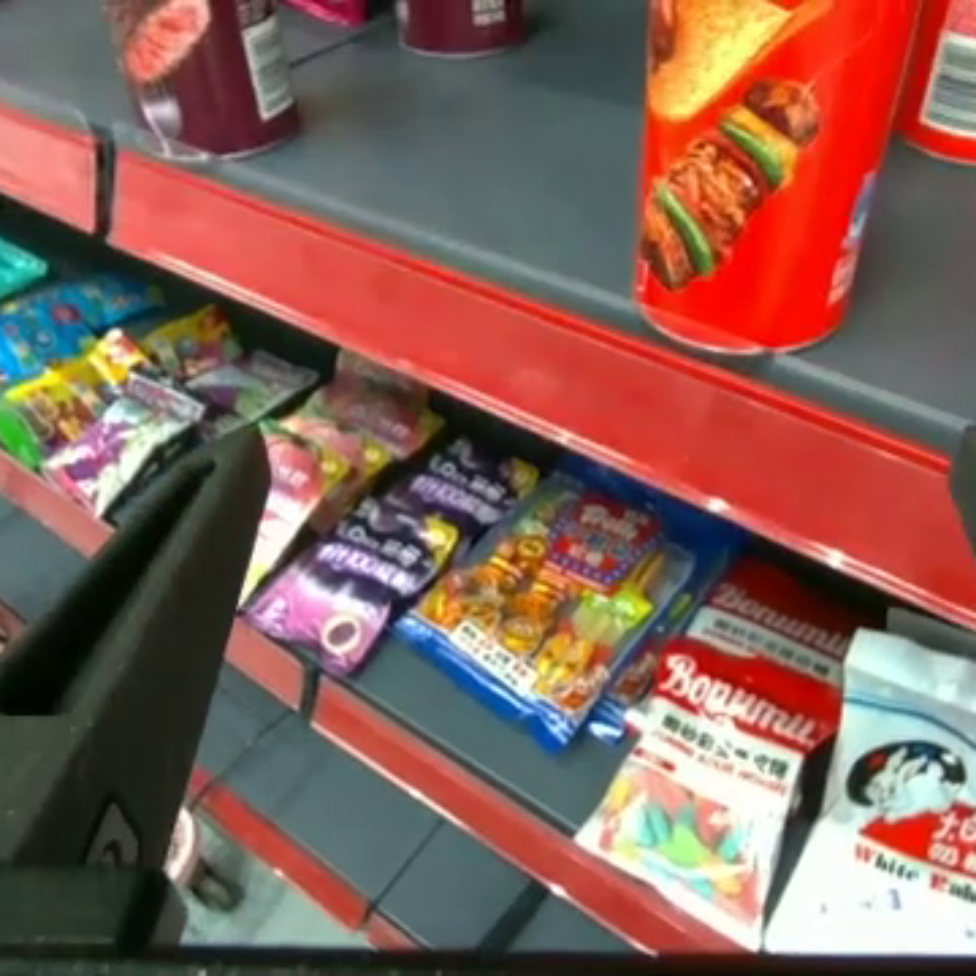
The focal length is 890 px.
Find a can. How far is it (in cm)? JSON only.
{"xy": [771, 69], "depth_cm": 19.7}
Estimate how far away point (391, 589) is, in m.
0.72
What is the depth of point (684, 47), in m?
0.21
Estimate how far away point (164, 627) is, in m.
0.09
